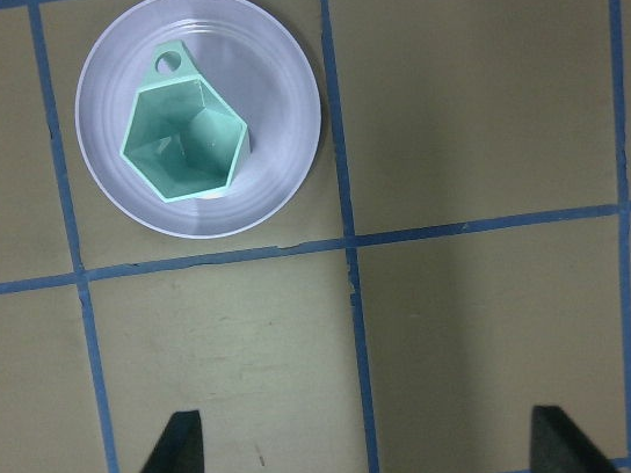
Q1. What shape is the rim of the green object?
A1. The rim of the green object is hexagonal.

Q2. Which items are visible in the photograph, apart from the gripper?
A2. A plate, a green cup and a surface with blue lines.

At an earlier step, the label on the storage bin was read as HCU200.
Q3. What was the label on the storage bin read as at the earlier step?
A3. The label on the storage bin was read as HCU200.

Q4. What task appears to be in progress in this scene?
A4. The gripper appears to be placing a cup on a plate or picking it up from there.

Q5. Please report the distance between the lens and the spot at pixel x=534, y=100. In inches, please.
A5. 18.1 inches.

